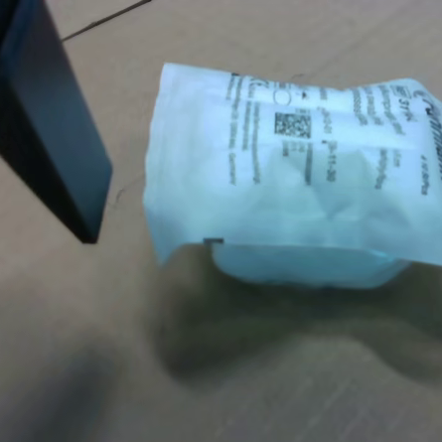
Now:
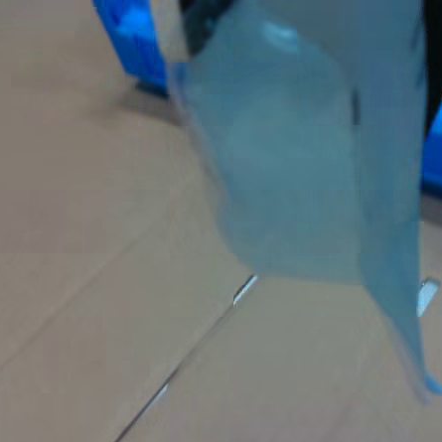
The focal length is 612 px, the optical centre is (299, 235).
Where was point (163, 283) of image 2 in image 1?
out of view
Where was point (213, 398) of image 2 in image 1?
[207, 30]
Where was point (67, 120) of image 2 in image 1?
out of view
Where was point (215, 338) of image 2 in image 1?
out of view
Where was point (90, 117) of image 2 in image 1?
out of view
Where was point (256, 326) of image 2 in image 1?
out of view
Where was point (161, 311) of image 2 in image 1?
out of view
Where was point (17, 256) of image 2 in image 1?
out of view
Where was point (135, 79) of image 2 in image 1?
out of view
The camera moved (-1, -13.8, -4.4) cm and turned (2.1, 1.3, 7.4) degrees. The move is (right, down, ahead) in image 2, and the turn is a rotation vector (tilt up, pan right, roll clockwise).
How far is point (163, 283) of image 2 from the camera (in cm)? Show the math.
Same point in image 1: out of view, so can't triangulate
Estimated depth ≈ 32.5 cm
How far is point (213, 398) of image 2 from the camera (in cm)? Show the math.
Same point in image 1: (207, 30)
Lens distortion: small
Corrected for the turn = (207, 30) rotated by (-2.1, -1.3, -7.4) degrees = (170, 68)
Parallax in y = 68 - 398 = -330 px
Pixels from centre = 68 - 235 = -167 px
Depth = (focal length × move down - pixels from centre × move ahead) / parallax = (612 × (-13.8) - (-167) × (-4.4)) / (-330) = (-8445.6 - 734.8) / (-330) = -9180.4 / (-330) = 27.8 cm
